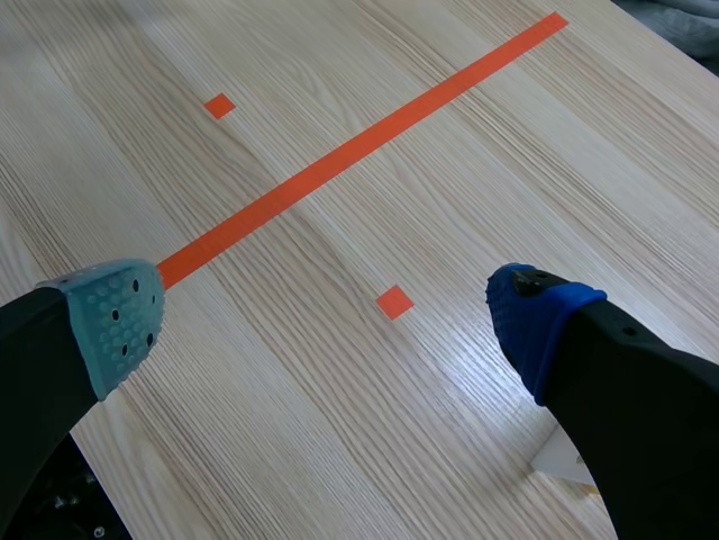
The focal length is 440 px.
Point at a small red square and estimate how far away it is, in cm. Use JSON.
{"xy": [393, 302], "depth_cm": 31.0}
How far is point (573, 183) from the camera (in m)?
0.358
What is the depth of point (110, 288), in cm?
9.3
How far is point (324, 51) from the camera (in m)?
0.392
